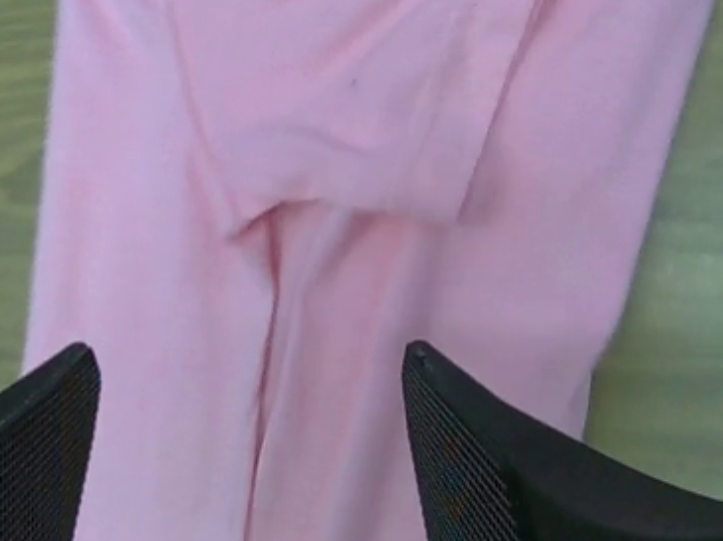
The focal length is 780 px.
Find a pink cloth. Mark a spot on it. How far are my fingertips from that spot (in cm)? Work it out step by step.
Where the fingertips would meet: at (245, 361), depth: about 14.9 cm
Pink cloth: at (383, 20), depth: about 26.0 cm
Ahead = object depth - fingertip depth = 26.0 - 14.9 = 11.1 cm
Right of the fingertips: about 4.2 cm
Down from the fingertips: about -9.9 cm
Distance = sqrt(ahead^2 + right^2 + down^2) = sqrt(11.1^2 + 4.2^2 + (-9.9)^2) = 15.5 cm
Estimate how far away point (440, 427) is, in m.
0.119
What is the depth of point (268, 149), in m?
0.275
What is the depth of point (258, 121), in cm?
27.6
